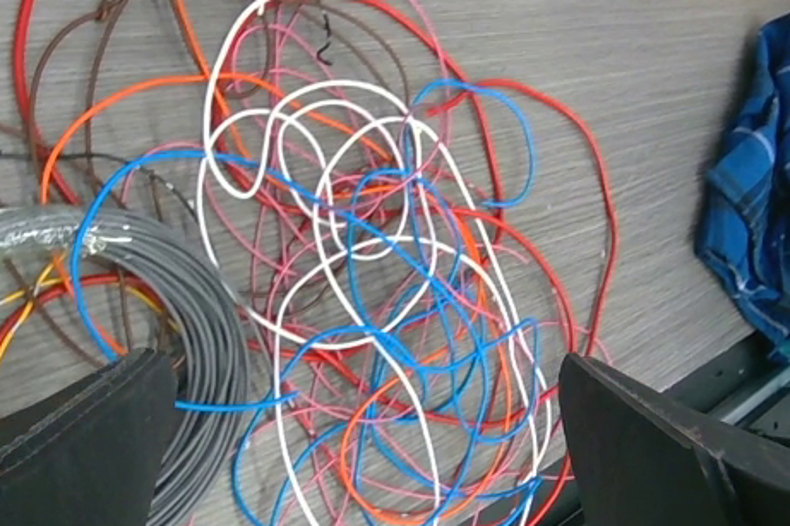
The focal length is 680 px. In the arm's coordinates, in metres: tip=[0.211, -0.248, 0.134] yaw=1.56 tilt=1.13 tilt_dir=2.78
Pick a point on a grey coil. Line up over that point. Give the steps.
Grey coil: at (136, 242)
Spot straight below the gripper: (189, 373)
Error right in the image: about -0.022 m
Error up in the image: about 0.043 m
Image right, in the arm's axes = (cos(yaw), sin(yaw)) = (cos(1.56), sin(1.56)) = (0.011, 1.000)
Image up, in the arm's axes = (-sin(yaw), cos(yaw)) = (-1.000, 0.011)
Move = error right * image right + error up * image up = -0.022 * (0.011, 1.000) + 0.043 * (-1.000, 0.011) = (-0.043, -0.022) m
Goal = tip + move = (0.211, -0.248) + (-0.043, -0.022) = (0.168, -0.270) m
Length of the move = sqrt((-0.043)^2 + (-0.022)^2) = 0.048 m
Lined up before the move (within 0.02 m)? 0.048 >= 0.02, so no
